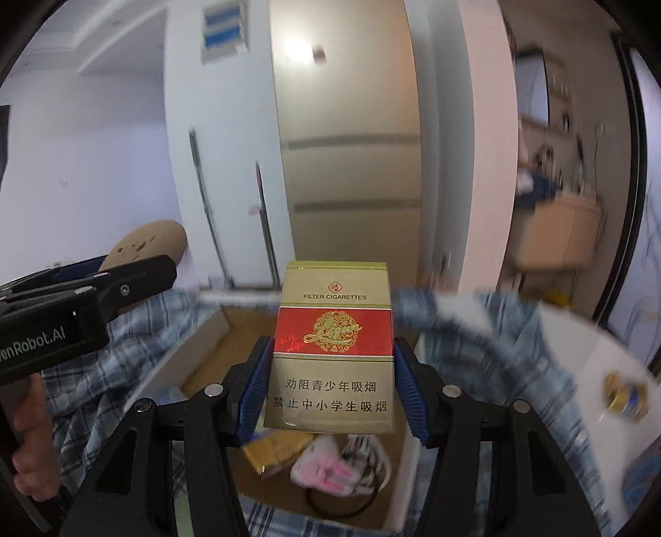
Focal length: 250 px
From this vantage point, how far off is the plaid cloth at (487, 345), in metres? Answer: 0.201 m
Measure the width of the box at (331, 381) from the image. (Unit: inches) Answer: 2.1 in
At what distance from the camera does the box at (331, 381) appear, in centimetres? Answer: 10.1 cm
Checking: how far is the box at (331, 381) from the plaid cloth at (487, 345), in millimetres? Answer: 181 mm
